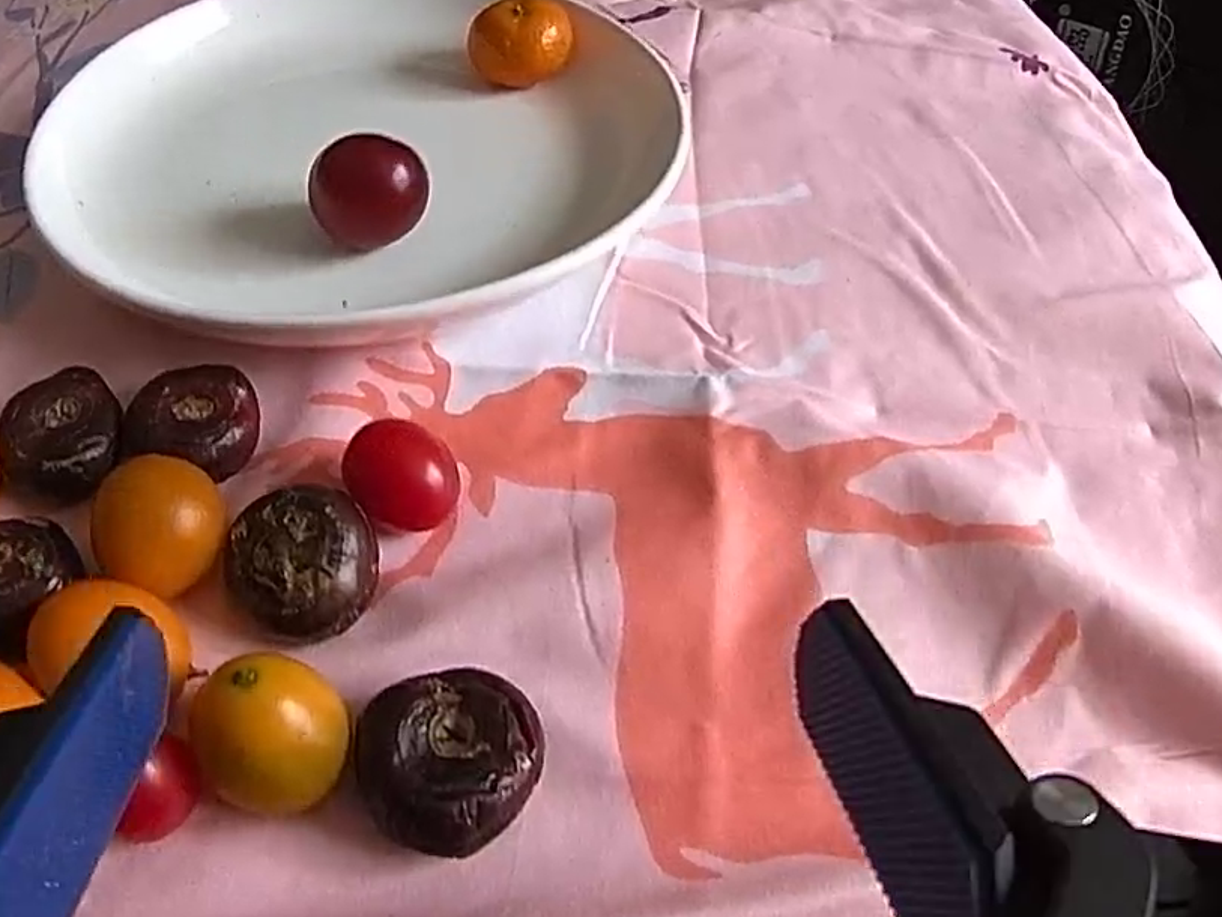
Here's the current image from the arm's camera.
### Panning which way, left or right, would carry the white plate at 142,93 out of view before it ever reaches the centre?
Right.

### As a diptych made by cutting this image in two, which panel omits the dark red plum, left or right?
Right.

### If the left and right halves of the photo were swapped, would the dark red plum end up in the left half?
No.

